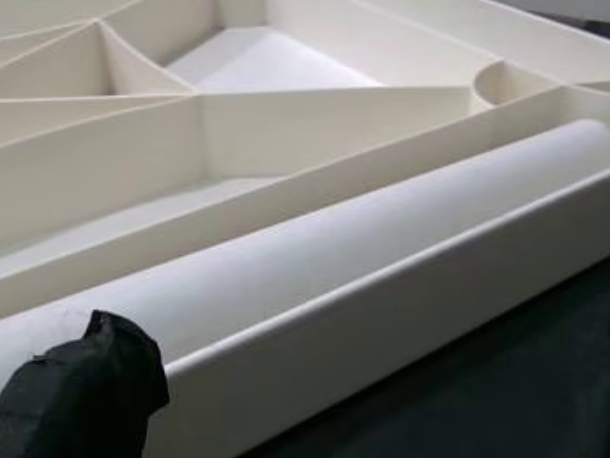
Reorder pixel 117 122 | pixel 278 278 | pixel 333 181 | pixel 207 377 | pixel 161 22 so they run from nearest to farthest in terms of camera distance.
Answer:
1. pixel 207 377
2. pixel 278 278
3. pixel 333 181
4. pixel 117 122
5. pixel 161 22

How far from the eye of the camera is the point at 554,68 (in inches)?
12.29

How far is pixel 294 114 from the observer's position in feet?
0.90

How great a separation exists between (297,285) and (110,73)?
207 mm

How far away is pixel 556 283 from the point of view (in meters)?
0.22

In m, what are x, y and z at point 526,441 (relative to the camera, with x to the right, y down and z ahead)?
(0.056, 0.054, 0.181)

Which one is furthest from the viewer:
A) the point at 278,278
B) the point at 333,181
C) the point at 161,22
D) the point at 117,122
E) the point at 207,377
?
the point at 161,22

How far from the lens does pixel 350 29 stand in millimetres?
369

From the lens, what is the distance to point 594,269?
23.9 centimetres

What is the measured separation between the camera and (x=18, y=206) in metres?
0.25

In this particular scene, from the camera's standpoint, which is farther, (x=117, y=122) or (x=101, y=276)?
(x=117, y=122)

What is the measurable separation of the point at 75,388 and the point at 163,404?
28 millimetres

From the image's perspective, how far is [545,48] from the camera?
31.5 centimetres

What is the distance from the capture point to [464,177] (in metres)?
0.22

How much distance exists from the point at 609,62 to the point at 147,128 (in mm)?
183

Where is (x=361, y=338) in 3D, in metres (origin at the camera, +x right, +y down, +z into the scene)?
(0.013, 0.026, 0.175)

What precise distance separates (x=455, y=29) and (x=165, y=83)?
0.15 meters

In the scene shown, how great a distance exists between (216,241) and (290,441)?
5.7cm

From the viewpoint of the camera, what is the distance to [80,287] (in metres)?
0.18

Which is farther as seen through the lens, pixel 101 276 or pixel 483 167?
pixel 483 167

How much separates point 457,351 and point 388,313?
1.68 inches

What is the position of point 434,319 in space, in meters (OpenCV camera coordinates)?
(0.033, 0.023, 0.189)

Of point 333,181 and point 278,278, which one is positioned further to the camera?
point 333,181
